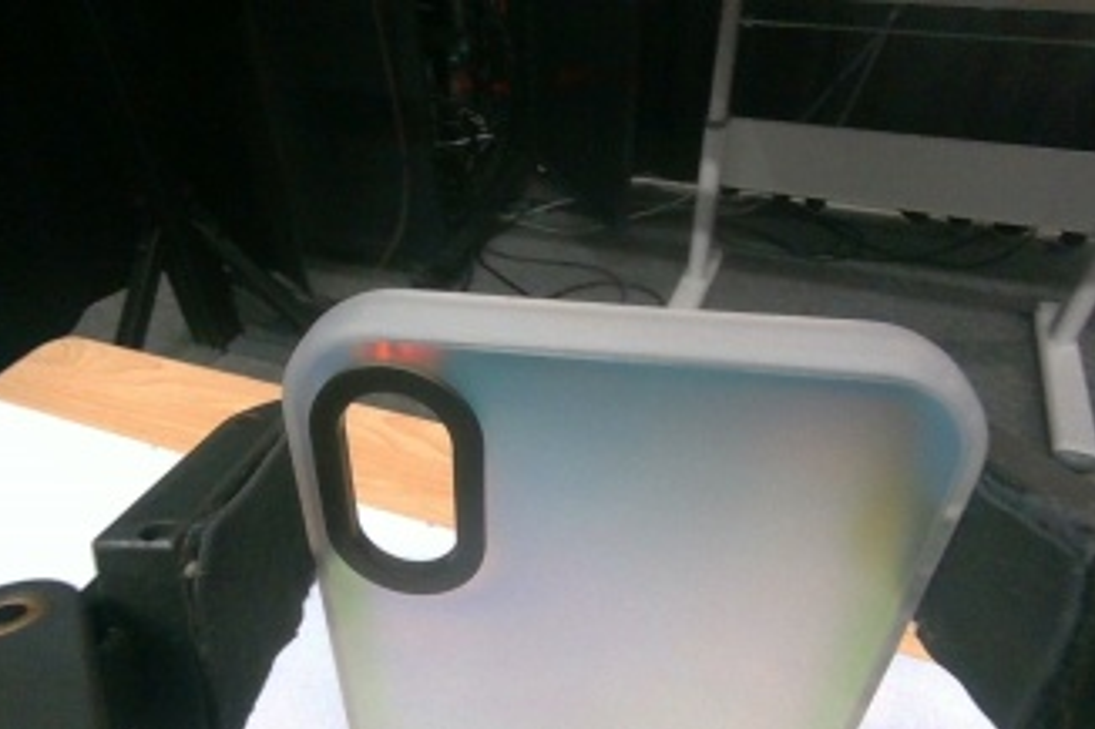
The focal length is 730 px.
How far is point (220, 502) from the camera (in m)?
0.072
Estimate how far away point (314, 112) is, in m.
1.427
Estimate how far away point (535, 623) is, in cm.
8.5
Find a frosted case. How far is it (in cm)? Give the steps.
Position in the image: (653, 569)
Edges: (310, 547), (945, 547)
Size in pixels = 945 - 310 = 635 px
True size ≈ 6.8 cm
Distance from the camera = focal length · true size / size in pixels = 730 · 6.8 / 635 = 7.8 cm
